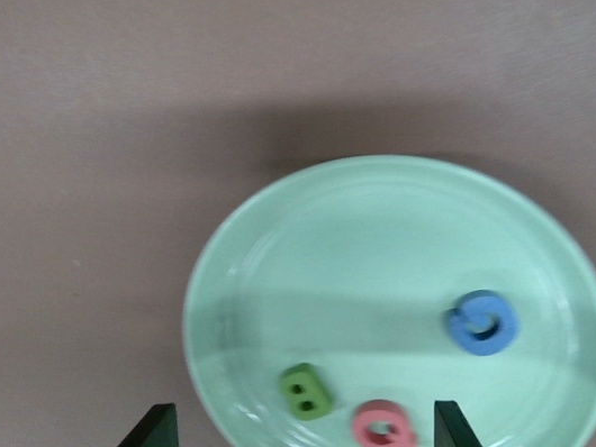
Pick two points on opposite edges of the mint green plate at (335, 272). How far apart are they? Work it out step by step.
Physical size ≈ 19.5 cm
Edge pixels: (197, 392), (595, 272)
Apparent size = √((595 - 197)² + (392 - 272)²) = 416 px
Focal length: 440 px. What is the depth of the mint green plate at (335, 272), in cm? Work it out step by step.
Depth = focal length · physical size / apparent size = 440 · 19.5 / 416 = 20.6 cm
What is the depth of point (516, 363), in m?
0.213
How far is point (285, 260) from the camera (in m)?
0.217
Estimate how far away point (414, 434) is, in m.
0.238
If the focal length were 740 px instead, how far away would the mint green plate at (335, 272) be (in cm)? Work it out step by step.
Depth = focal length · physical size / apparent size = 740 · 19.5 / 416 = 34.7 cm
